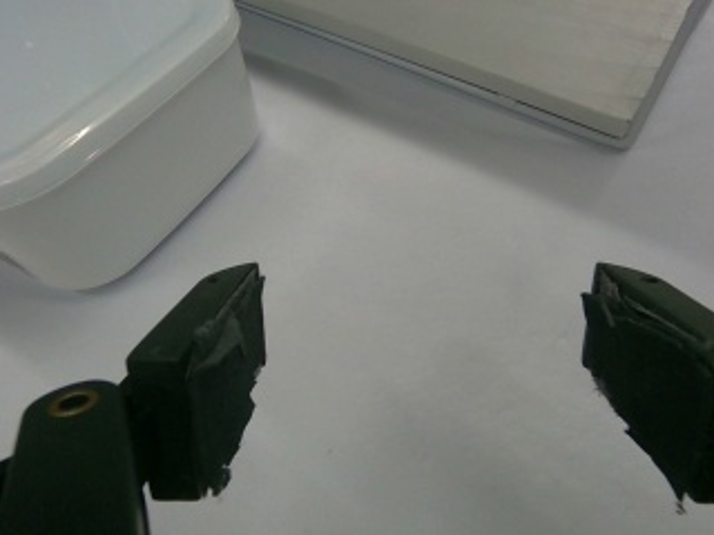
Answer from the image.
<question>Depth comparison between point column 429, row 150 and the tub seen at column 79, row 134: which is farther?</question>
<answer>point column 429, row 150</answer>
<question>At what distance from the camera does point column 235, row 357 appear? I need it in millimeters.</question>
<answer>82</answer>
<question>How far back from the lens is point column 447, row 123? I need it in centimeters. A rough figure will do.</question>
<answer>23</answer>
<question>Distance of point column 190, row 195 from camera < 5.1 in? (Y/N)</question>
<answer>N</answer>
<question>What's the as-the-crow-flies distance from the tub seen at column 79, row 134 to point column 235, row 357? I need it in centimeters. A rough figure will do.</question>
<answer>10</answer>
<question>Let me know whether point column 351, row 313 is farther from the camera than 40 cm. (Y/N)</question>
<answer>N</answer>
